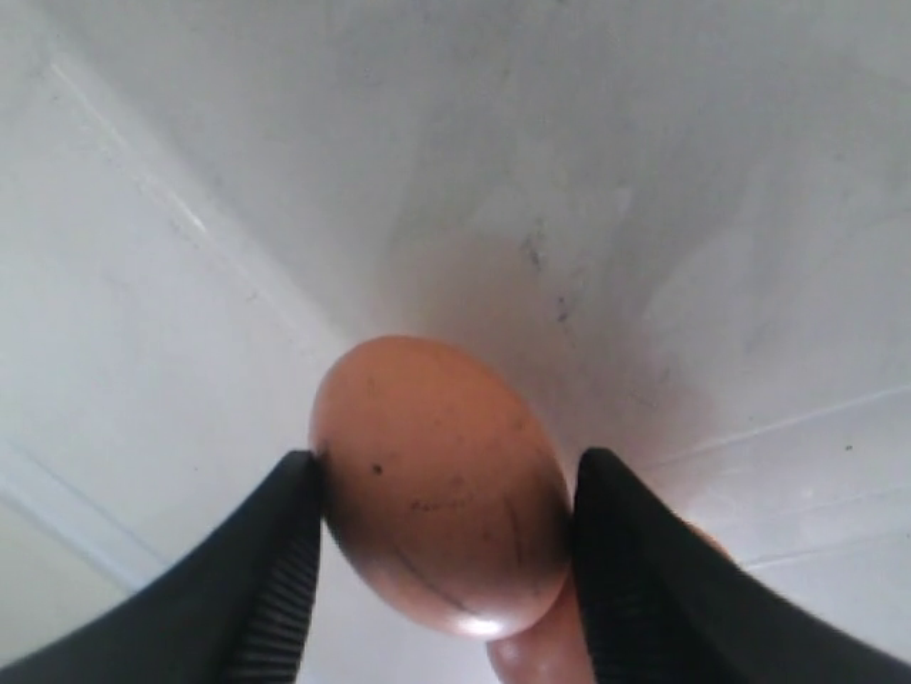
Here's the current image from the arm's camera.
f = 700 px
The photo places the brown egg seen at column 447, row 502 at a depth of 11 centimetres.
